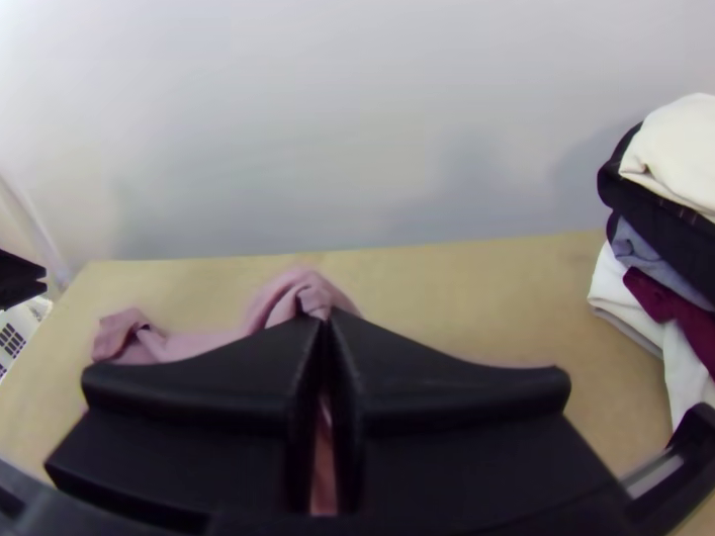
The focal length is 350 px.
From where this photo was taken, how far away is the surface at column 248, row 17? A rough figure will do. -> roughly 301 millimeters
Give me the range from the camera to the surface at column 170, row 72. A rough figure will do. -> roughly 359 millimeters
Are the camera and the surface at column 444, row 321 separated by more than 200 millimeters? -> yes
In this picture, how far from the camera is the surface at column 234, row 326? A rough figure will do. -> roughly 368 millimeters
What depth does the camera see the surface at column 347, row 189 at? A rough figure will do. -> roughly 455 millimeters
Measure how far the surface at column 194, row 12 and the surface at column 170, row 72 are from each other. A rough figure will do. -> roughly 96 millimeters
Depth reading at the surface at column 68, row 352? A rough figure will do. -> roughly 407 millimeters
How far away does the surface at column 194, row 12 sit from the point where this was shot? A rough figure will do. -> roughly 296 millimeters
